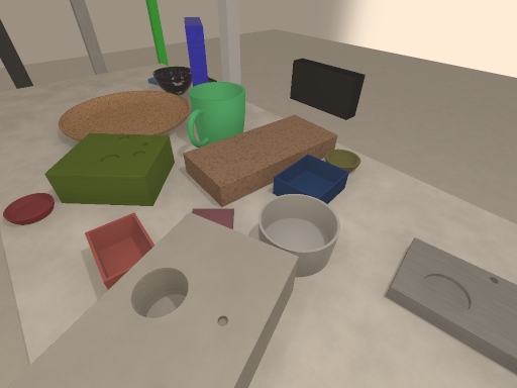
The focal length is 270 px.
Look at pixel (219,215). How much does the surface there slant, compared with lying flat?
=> 0°
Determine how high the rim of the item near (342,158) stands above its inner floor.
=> 0.6 inches
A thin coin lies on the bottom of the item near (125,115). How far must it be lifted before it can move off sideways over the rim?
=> 0.7 inches
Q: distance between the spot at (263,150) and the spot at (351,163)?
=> 6.4 inches
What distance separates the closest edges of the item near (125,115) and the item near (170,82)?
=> 0.7 inches
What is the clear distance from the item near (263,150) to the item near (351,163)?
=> 0.4 inches
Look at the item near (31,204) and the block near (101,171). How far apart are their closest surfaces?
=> 0.2 inches
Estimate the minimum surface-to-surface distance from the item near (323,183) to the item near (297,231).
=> 0.6 inches
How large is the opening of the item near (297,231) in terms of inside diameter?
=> 3.4 inches
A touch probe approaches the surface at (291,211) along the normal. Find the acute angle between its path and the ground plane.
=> 3°
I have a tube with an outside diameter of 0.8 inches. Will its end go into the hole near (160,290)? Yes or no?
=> yes
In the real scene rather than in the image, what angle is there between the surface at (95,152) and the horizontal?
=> 0°
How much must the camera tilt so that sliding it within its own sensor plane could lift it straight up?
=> 40°
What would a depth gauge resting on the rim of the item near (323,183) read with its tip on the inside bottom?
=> 1.2 inches
